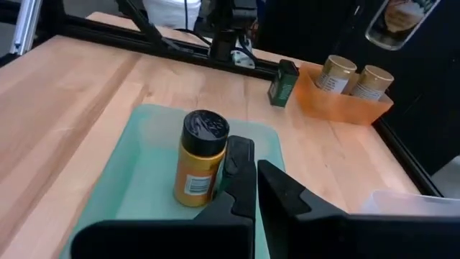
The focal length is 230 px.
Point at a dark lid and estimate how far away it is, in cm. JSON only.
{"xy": [206, 128], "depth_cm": 21.7}
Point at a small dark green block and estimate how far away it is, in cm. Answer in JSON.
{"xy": [280, 90], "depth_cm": 46.4}
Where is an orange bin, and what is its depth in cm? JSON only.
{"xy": [336, 107], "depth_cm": 47.0}
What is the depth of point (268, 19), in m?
1.240
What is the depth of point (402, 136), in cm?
142.3
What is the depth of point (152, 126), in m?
0.306
